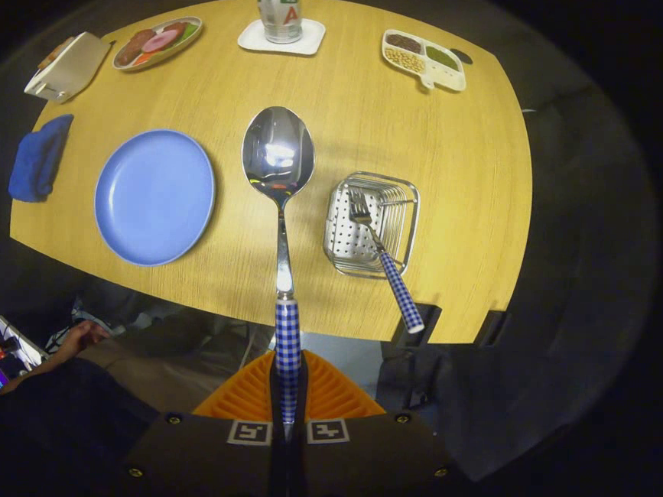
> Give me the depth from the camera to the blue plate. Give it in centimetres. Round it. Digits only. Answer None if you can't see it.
26
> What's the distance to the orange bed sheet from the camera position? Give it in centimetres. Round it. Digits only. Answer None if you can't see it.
None
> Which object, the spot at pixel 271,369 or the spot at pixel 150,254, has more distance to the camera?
spot at pixel 150,254
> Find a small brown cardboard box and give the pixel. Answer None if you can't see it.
None
